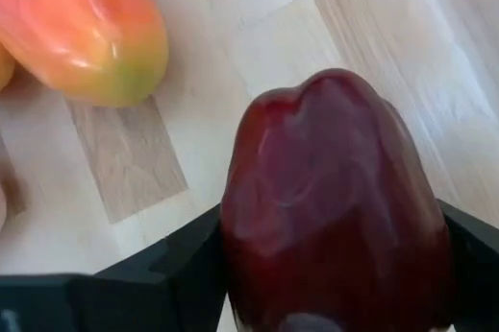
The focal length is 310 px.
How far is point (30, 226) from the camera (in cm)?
17.1
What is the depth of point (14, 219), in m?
0.173
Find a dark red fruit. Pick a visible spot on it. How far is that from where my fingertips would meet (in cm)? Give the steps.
Where the fingertips would meet: at (321, 213), depth ≈ 10.9 cm
Dark red fruit: at (331, 198), depth ≈ 7.4 cm
Forward = object depth - fingertip depth = 7.4 - 10.9 = -3.5 cm
Right of the fingertips ≈ -0.1 cm
Down from the fingertips ≈ -1.0 cm
Distance = √(forward² + right² + down²) = √((-3.5)² + (-0.1)² + (-1.0)²) = 3.6 cm
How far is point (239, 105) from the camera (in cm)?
14.8
